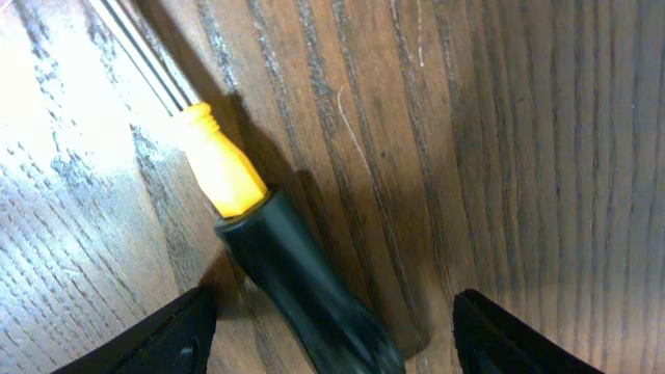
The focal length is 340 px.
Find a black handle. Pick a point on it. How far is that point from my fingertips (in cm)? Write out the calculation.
Where the fingertips would meet: at (331, 307), depth ~ 9.5 cm
Black handle: at (275, 249), depth ~ 7.3 cm
Forward = object depth - fingertip depth = 7.3 - 9.5 = -2.2 cm
Right of the fingertips ~ -1.2 cm
Down from the fingertips ~ -2.0 cm
Distance = sqrt(forward**2 + right**2 + down**2) = sqrt((-2.2)**2 + (-1.2)**2 + (-2.0)**2) = 3.2 cm
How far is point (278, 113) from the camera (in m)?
0.08
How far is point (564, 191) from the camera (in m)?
0.09
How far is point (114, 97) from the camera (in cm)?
7.5
